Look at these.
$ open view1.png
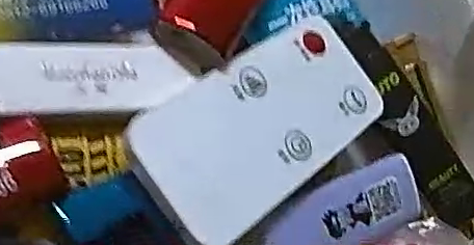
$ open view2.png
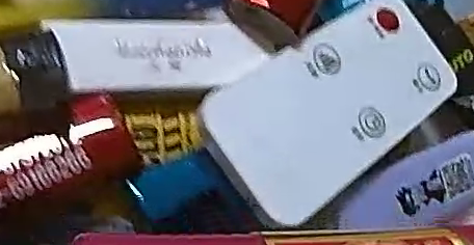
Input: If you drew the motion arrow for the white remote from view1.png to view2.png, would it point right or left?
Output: right
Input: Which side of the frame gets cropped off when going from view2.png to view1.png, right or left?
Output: left
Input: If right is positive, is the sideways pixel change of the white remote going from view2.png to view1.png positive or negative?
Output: negative
